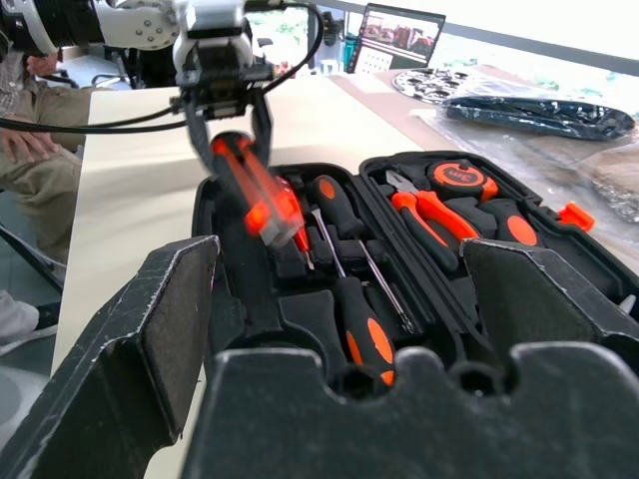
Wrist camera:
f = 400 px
how far away is the point at <270, 229> from the camera in this shot
Roughly is fine. Spell it out.

twenty-six centimetres

how far away is the point at <140, 299> from the camera in this shot
Roughly is fine. Spell it out.

six centimetres

how far away is the point at <337, 276> from the camera in this shot
Roughly is fine. Spell it out.

twenty-eight centimetres

how far away is the point at <556, 260> from the camera in this shot
Roughly is fine. Spell it out.

seven centimetres

